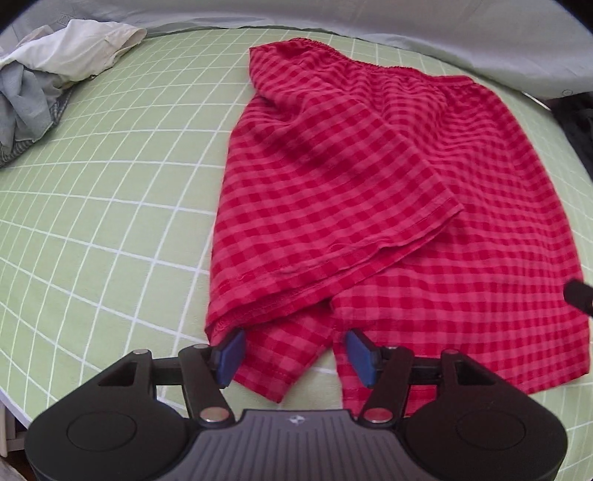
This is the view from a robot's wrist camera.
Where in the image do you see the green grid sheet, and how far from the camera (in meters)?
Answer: [111, 192], 0.21 meters
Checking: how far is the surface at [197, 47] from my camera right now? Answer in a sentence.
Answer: It's 0.33 meters away.
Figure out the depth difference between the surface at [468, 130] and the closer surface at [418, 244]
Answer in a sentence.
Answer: The gap is 0.06 meters.
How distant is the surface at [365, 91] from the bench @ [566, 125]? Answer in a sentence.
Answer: No bench in view, so I can't say.
